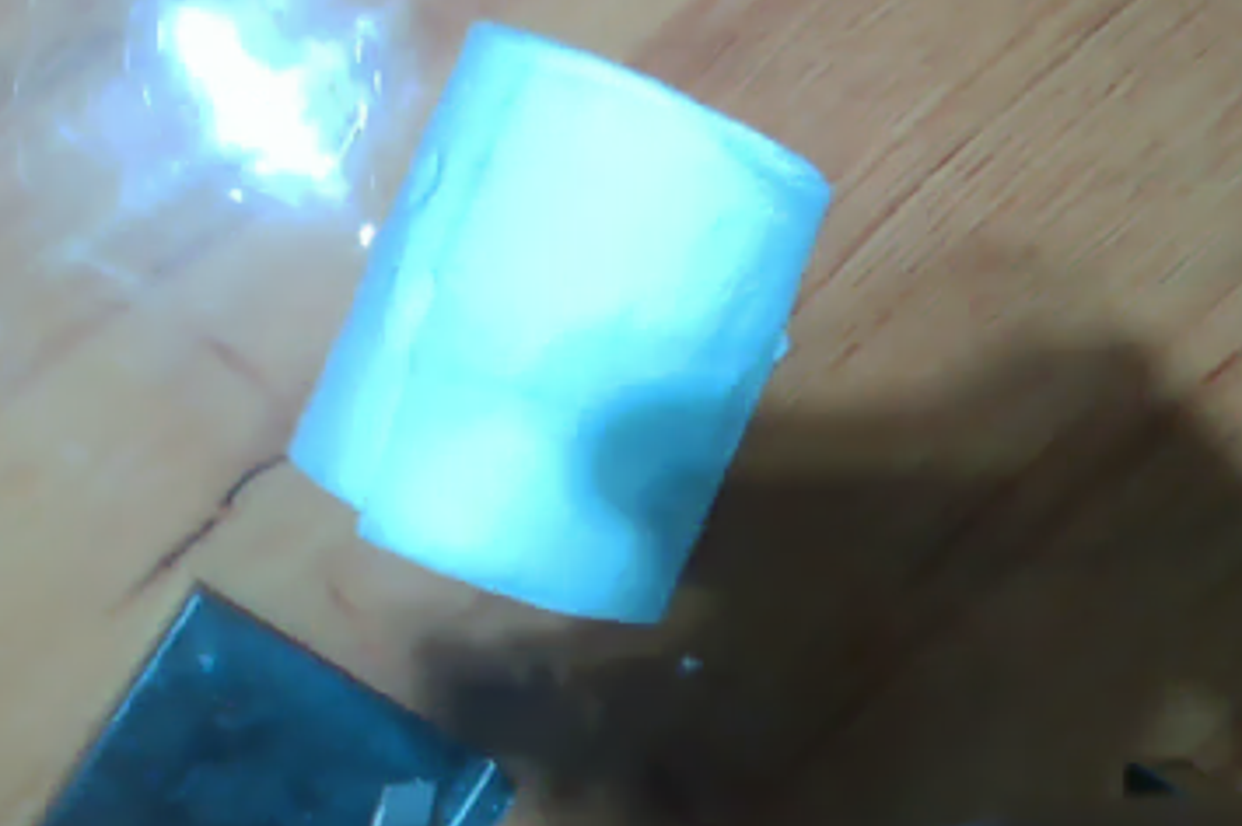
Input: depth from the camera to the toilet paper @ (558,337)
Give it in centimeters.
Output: 32.3
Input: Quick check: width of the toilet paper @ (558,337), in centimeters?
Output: 9.0
